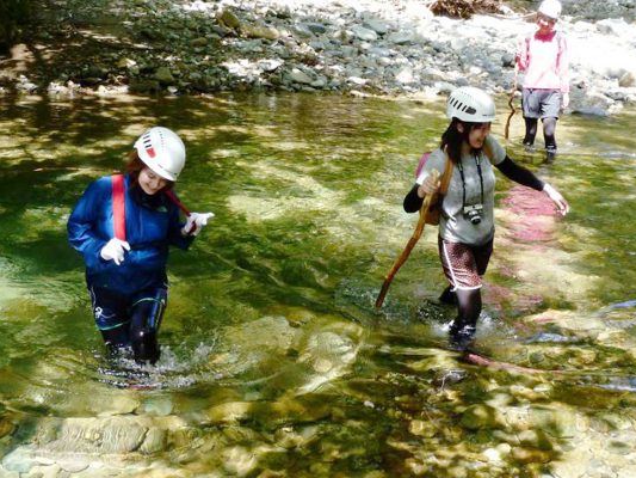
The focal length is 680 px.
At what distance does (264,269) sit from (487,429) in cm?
295

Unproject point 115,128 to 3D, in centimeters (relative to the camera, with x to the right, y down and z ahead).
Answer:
(-323, -176, 1082)

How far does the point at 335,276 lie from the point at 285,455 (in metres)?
2.72

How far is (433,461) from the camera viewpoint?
3.63 m

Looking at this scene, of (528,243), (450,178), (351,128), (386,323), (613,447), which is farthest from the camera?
(351,128)

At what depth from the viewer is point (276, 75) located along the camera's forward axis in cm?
1519

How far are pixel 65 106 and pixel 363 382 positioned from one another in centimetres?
949

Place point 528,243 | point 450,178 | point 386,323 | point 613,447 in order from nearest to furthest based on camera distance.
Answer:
1. point 613,447
2. point 450,178
3. point 386,323
4. point 528,243

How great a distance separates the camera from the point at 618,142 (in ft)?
38.9

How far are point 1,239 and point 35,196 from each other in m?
1.25

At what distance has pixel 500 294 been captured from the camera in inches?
234

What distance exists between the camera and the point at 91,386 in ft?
14.2

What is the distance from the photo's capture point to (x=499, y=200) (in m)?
8.52

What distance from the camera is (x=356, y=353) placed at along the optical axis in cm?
492

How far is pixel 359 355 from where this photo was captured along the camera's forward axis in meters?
4.88

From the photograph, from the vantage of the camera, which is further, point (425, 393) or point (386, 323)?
point (386, 323)

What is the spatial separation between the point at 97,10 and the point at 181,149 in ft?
52.9

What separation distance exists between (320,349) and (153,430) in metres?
1.49

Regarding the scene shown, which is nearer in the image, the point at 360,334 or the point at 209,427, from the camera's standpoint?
the point at 209,427

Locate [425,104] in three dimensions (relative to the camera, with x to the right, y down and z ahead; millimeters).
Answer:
(2286, -2857, 14474)

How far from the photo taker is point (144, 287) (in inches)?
165

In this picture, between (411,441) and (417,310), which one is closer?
(411,441)

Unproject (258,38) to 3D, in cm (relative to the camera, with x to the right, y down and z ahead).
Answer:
(-152, -508, 1730)
